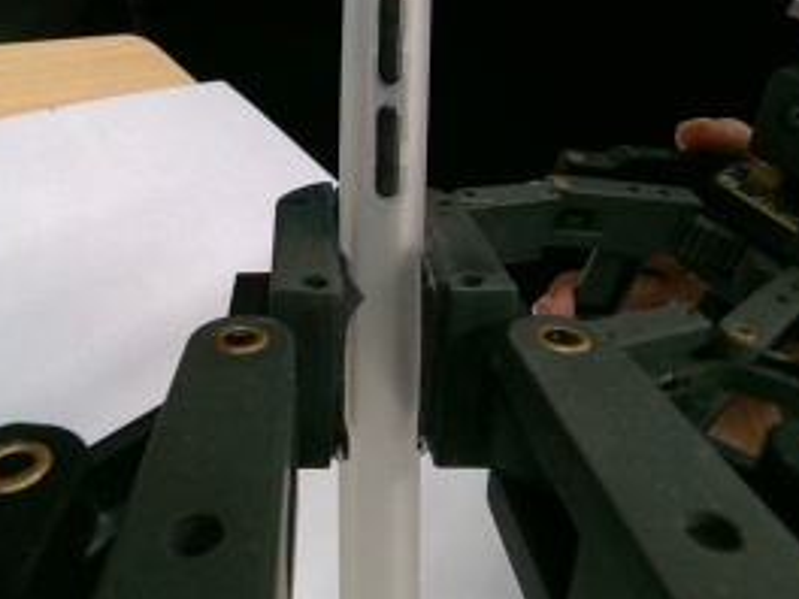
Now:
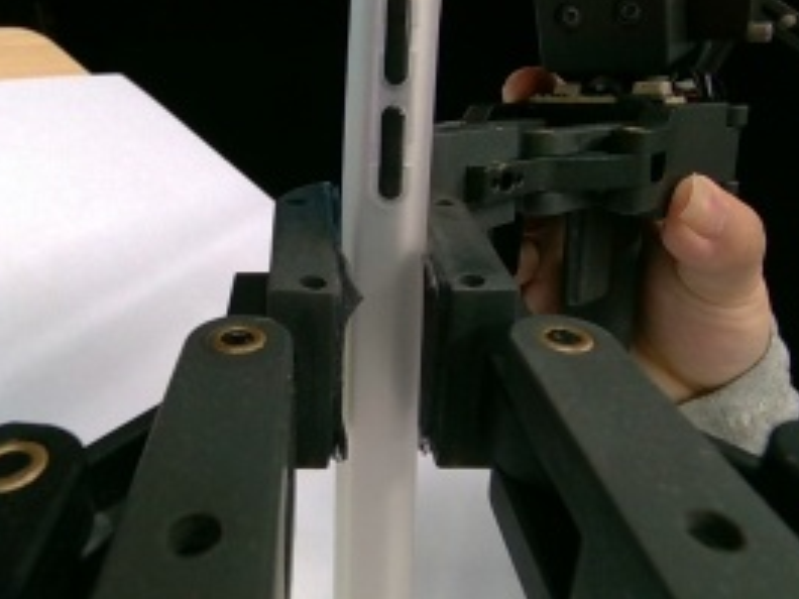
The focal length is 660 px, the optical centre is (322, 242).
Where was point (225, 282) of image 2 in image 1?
hidden
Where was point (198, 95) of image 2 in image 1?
[282, 79]
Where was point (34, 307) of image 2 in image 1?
[161, 322]
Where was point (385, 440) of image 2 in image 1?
moved
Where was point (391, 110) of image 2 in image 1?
on the gripper
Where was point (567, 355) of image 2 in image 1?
on the gripper
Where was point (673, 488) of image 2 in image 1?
on the gripper
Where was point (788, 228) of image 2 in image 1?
out of view
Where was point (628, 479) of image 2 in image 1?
on the gripper
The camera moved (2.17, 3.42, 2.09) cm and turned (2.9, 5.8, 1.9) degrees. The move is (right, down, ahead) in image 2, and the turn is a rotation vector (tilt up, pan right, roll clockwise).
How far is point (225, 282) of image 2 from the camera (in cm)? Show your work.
In image 1: hidden, so can't triangulate
Estimated depth ~ 43.7 cm
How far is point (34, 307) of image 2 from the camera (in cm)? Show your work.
In image 1: (161, 322)
Lens distortion: small
Corrected for the turn = (161, 322) rotated by (-2.9, -5.8, -1.9) degrees = (90, 366)
Disparity in y = 366 - 307 = 59 px
Pixels from centre = 366 - 242 = 124 px
Depth = (focal length * move down - pixels from centre * move ahead) / disparity = (660 * 3.42 - 124 * 2.09) / 59 = (2257.2 - 259.16) / 59 = 1998.04 / 59 = 33.9 cm
